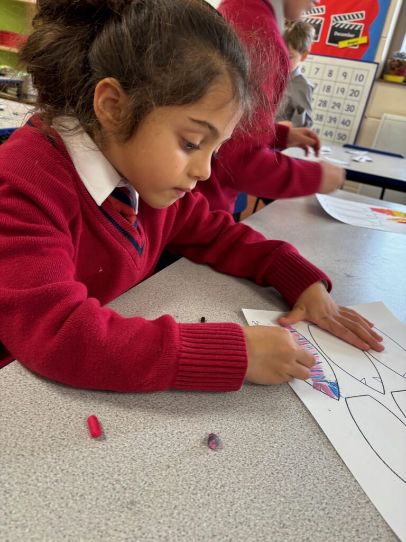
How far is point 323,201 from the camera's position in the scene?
129cm

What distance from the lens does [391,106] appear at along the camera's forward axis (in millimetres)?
3201

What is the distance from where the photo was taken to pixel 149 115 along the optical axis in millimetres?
534

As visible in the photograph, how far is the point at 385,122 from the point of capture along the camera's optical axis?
3.17 m

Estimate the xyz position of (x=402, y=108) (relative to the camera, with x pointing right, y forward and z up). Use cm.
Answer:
(149, 317, 121)

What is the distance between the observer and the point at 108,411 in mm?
442

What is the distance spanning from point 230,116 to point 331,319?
34cm

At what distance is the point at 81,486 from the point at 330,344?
408 mm

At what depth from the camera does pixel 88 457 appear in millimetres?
384

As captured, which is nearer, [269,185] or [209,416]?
[209,416]

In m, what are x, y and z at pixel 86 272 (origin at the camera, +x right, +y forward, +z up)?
(-0.17, 0.64, 0.00)

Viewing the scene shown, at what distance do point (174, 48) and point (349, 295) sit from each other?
1.71 feet

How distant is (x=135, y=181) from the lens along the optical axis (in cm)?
61

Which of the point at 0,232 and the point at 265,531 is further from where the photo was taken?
the point at 0,232

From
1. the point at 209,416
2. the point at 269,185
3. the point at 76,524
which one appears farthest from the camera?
the point at 269,185

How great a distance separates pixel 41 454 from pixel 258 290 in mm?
463

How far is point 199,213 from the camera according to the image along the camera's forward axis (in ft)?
2.74

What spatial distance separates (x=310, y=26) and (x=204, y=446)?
227 centimetres

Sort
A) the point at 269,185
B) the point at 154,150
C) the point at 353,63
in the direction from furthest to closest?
the point at 353,63 → the point at 269,185 → the point at 154,150

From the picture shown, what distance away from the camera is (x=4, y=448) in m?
0.38

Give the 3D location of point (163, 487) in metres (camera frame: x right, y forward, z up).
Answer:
(-0.03, 0.37, -0.19)

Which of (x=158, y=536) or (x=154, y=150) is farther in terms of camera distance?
(x=154, y=150)

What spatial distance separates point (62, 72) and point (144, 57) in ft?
0.43
